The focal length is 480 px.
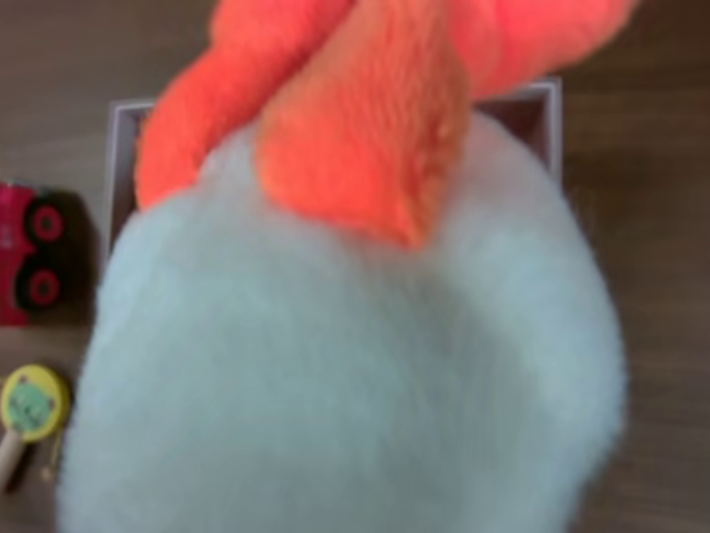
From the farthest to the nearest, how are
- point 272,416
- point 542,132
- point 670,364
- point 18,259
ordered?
point 18,259 → point 670,364 → point 542,132 → point 272,416

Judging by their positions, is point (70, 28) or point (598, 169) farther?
point (70, 28)

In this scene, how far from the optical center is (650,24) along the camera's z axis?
0.26 meters

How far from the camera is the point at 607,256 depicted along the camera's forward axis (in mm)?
261

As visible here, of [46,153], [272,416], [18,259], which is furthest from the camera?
[46,153]

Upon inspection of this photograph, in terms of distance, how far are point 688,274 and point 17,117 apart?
17.56 inches

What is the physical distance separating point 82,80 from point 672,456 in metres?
0.43

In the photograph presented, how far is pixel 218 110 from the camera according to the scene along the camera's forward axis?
7.8 centimetres

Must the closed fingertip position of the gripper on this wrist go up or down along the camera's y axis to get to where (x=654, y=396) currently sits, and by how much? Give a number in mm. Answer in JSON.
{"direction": "down", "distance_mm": 33}

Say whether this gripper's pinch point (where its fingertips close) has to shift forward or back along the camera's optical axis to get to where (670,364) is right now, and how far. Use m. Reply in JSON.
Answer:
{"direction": "forward", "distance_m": 0.158}

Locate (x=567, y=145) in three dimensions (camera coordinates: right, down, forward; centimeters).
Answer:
(11.7, -6.6, 26.8)

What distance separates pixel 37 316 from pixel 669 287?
395 mm

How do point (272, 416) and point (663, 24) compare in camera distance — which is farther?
point (663, 24)

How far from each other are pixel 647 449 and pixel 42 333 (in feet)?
1.25

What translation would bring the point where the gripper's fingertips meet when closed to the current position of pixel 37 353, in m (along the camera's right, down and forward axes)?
(-0.219, 0.027, 0.231)

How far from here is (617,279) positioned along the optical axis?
26.0 centimetres

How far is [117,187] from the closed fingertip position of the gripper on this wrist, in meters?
0.18

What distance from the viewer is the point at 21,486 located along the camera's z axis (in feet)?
1.06

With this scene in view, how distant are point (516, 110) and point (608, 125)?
4.24 inches

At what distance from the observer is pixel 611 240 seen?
0.857ft

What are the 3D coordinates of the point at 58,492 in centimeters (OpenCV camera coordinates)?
(-19.8, 15.0, 30.9)

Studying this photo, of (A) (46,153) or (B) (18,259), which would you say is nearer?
(B) (18,259)

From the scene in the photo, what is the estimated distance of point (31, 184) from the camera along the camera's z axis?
335 millimetres

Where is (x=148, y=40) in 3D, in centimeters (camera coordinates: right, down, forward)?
(-14.3, -15.6, 32.3)

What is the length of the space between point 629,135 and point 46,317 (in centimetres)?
38.5

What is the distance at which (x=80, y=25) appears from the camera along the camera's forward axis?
33.5 centimetres

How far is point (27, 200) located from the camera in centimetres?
29.8
